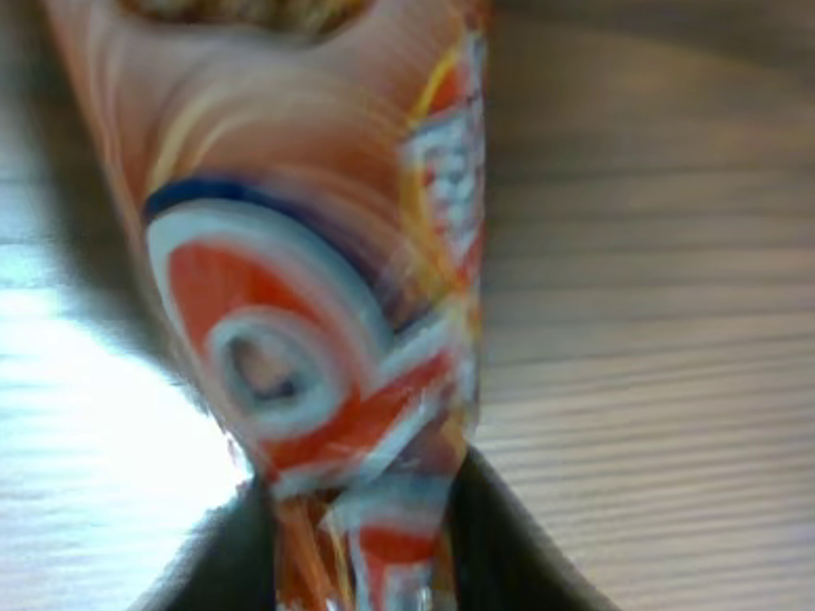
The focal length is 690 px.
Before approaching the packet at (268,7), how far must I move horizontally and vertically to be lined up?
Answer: 0.3 in to the left and 2.6 in up to line up with the packet at (268,7).
